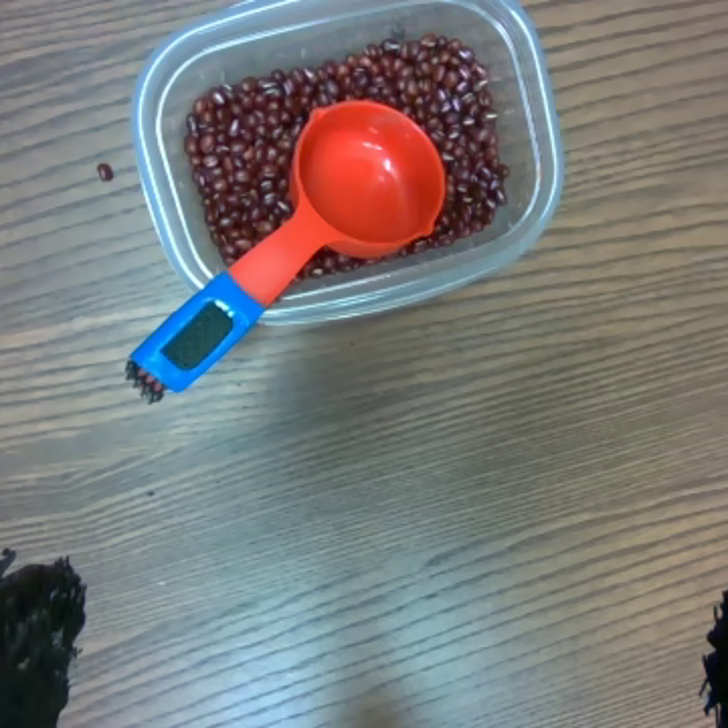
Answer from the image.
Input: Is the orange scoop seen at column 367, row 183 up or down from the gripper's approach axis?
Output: up
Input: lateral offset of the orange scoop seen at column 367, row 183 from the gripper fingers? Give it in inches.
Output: 0.7 inches to the left
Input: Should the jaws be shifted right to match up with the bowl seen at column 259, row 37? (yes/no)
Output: no
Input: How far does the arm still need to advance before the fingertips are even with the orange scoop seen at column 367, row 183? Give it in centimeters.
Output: ~20.6 centimeters
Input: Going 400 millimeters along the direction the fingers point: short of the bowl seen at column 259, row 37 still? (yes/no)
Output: no
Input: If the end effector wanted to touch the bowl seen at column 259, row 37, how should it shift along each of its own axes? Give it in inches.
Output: 2.2 inches to the left; 3.1 inches up; 7.9 inches forward
